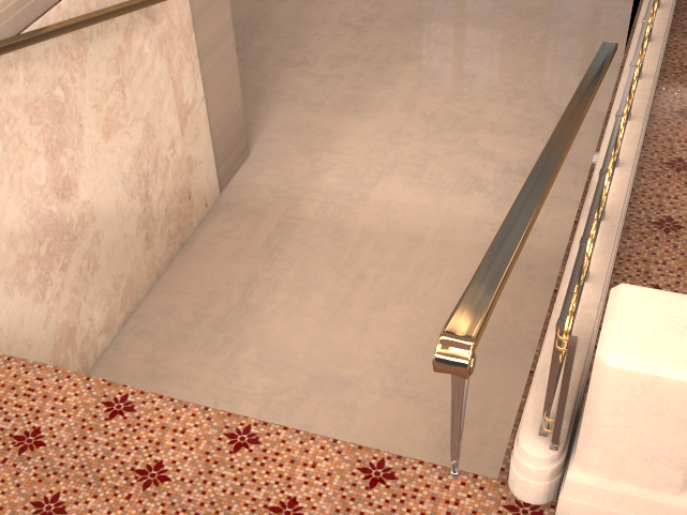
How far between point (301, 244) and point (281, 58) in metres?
3.95

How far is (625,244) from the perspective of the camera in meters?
4.57

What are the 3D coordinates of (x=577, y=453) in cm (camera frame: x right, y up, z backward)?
(80, -68, -322)

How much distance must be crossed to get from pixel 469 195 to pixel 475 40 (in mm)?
3480

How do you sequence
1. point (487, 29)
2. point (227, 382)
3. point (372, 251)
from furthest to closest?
1. point (487, 29)
2. point (372, 251)
3. point (227, 382)

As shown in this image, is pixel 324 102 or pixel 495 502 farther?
pixel 324 102

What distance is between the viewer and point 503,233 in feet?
12.4

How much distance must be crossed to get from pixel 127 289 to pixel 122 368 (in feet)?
2.59

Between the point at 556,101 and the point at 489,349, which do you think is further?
the point at 556,101

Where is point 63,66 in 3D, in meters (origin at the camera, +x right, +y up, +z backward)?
(-2.10, 1.42, -7.18)

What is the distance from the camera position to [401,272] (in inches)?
359

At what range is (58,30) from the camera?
6.72 m

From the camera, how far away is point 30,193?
7032mm

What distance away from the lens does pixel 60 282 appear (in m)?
7.59

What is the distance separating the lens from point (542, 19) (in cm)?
1307

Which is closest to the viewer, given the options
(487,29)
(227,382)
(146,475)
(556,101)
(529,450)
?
(529,450)

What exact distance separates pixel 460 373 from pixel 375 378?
5092 millimetres

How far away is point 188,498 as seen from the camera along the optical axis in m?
3.51

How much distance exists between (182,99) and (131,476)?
5.98 metres

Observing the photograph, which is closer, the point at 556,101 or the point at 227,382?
the point at 227,382

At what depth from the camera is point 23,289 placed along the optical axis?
7127mm

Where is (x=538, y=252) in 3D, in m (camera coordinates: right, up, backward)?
(1.89, 0.05, -9.26)

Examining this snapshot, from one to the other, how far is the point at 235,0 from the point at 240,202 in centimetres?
502
